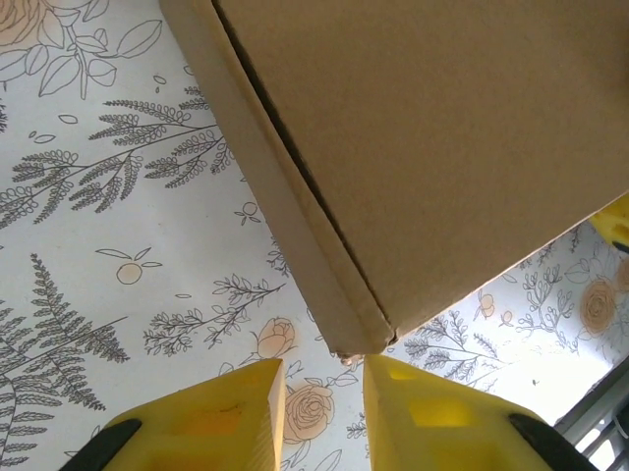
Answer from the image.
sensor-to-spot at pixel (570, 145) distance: 12.4 centimetres
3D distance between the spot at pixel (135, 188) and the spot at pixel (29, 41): 5.7 centimetres
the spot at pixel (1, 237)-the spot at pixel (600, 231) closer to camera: The spot at pixel (1, 237)
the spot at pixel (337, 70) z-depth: 10.8 centimetres
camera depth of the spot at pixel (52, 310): 13.3 centimetres
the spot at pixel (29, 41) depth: 12.7 centimetres
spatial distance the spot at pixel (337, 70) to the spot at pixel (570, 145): 8.0 centimetres
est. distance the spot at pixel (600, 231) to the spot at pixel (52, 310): 26.3 centimetres
